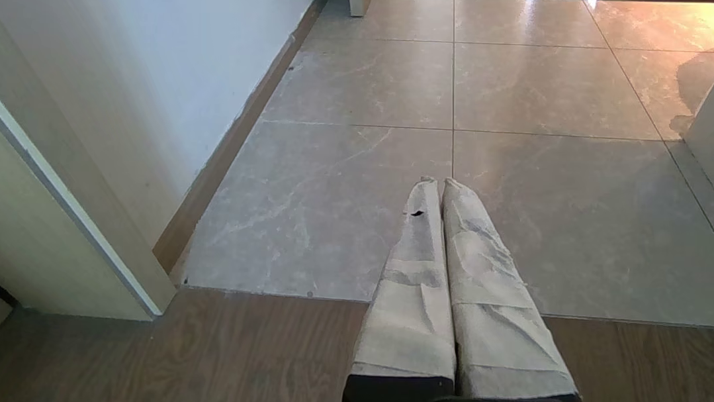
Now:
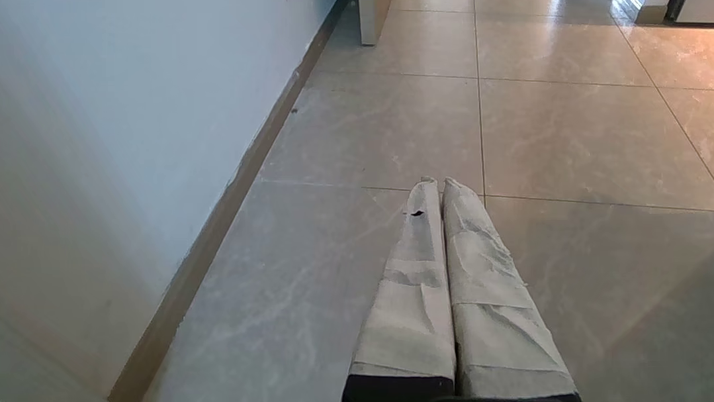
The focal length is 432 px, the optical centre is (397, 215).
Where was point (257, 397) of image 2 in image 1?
[263, 267]
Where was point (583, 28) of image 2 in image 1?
[551, 2]
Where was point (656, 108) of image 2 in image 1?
[608, 64]
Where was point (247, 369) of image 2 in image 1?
[255, 250]
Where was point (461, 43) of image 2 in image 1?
[440, 14]
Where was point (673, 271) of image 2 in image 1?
[606, 182]
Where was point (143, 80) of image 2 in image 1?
[171, 14]
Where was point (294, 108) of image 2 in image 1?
[290, 66]
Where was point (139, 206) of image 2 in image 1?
[168, 115]
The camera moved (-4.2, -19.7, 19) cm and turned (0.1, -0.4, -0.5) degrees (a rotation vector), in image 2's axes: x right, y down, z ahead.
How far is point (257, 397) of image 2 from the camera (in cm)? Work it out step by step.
Same point in image 1: (263, 267)
Lens distortion: small
Without the rotation = (263, 267) rotated by (-0.1, 0.4, 0.5) degrees = (266, 266)
Shift in y = 266 - 397 = -131 px
Pixels from centre = 266 - 215 = 51 px
Depth = (focal length × move down - pixels from centre × move ahead) / shift = (432 × (-19.7) - 51 × 19) / (-131) = (-8510.4 - 969) / (-131) = -9479.4 / (-131) = 72.4 cm
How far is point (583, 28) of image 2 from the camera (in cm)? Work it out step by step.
Same point in image 1: (551, 2)
Lens distortion: small
Without the rotation = (551, 2) rotated by (-0.1, 0.4, 0.5) degrees = (556, 4)
Shift in x = 556 - 583 = -27 px
Pixels from centre = 556 - 397 = 159 px
Depth = (focal length × move right - pixels from centre × move ahead) / shift = (432 × (-4.2) - 159 × 19) / (-27) = (-1814.4 - 3021) / (-27) = -4835.4 / (-27) = 179.1 cm
